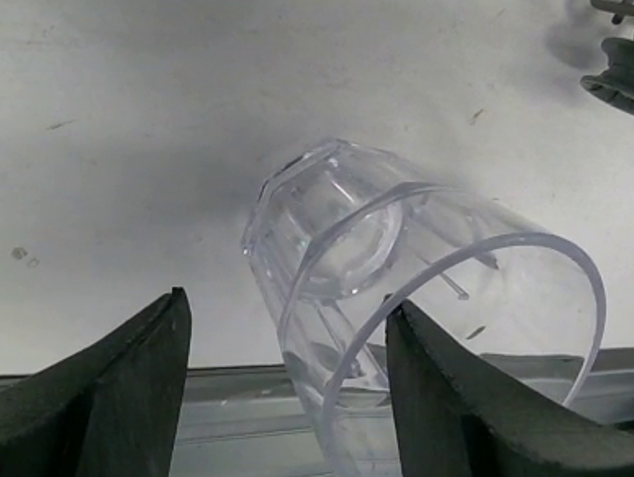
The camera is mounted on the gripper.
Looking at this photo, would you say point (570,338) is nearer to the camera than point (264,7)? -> no
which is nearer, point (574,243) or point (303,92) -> point (303,92)
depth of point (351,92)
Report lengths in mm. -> 210 millimetres
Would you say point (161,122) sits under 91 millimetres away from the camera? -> no
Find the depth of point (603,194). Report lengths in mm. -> 283 millimetres
